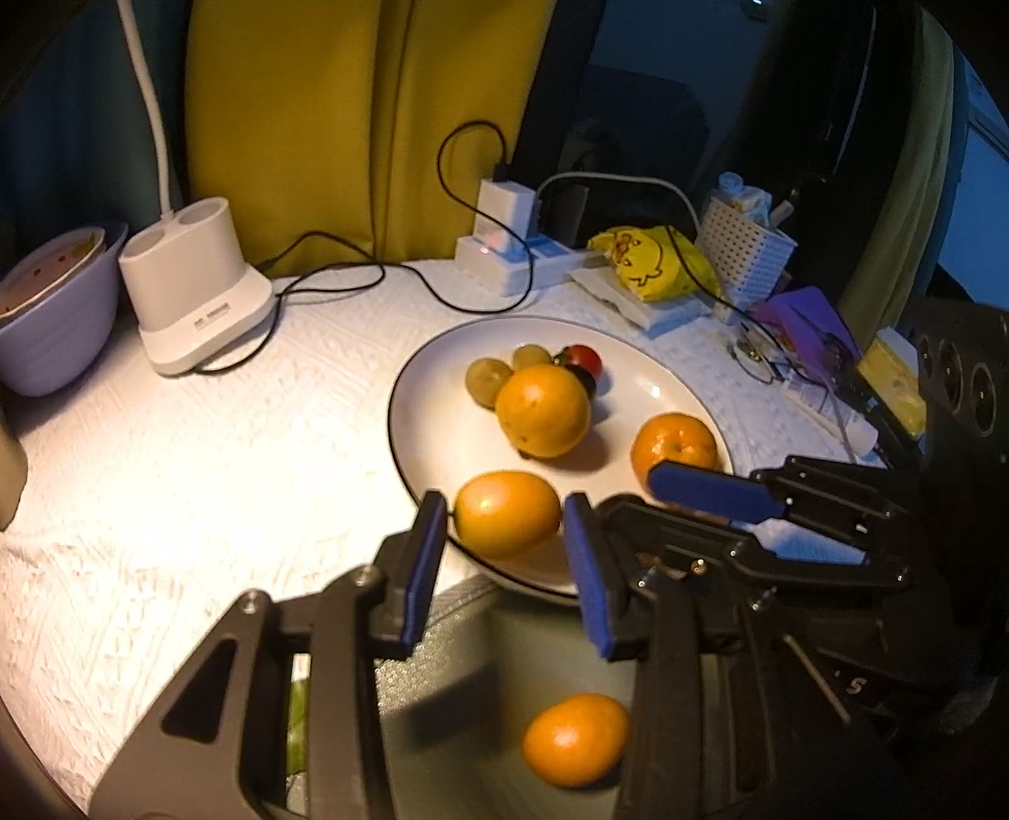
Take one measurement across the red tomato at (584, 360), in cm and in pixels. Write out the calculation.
Physical size ≈ 2.7 cm
Edge pixels: (564, 348), (602, 370)
Size in the image = √((602 - 564)² + (370 - 348)²) = 44 px
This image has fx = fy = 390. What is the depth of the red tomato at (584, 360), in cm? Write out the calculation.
Distance from the camera = focal length · physical size / size in the image = 390 · 2.7 / 44 = 23.9 cm
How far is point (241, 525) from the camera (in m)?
0.136
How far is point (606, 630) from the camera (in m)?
0.067
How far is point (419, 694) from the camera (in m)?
0.108
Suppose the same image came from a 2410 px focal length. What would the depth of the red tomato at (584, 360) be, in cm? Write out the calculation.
Distance from the camera = focal length · physical size / size in the image = 2410 · 2.7 / 44 = 147.9 cm
